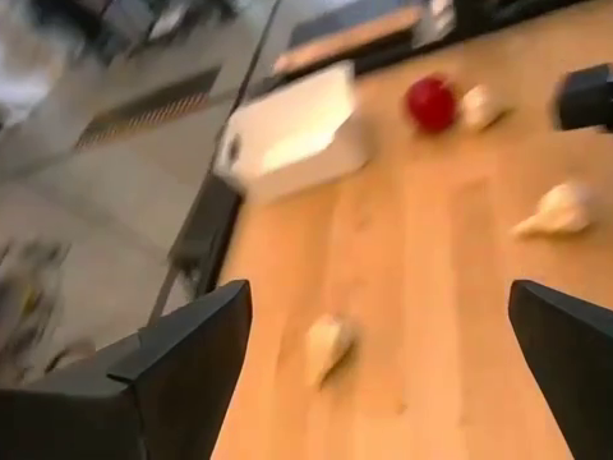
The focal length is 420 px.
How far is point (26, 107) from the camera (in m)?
4.27
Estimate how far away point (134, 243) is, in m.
2.24
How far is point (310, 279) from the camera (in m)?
0.48
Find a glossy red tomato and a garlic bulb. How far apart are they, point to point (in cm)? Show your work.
Glossy red tomato: pixel (431, 101), depth ≈ 50.6 cm
Garlic bulb: pixel (561, 216), depth ≈ 36.2 cm
Gap in the image plane ≈ 16.9 cm
Depth gap = 50.6 - 36.2 = 14.4 cm
Distance = sqrt(gap in the image plane^2 + depth gap^2) = sqrt(16.9^2 + 14.4^2) = 22.2 cm
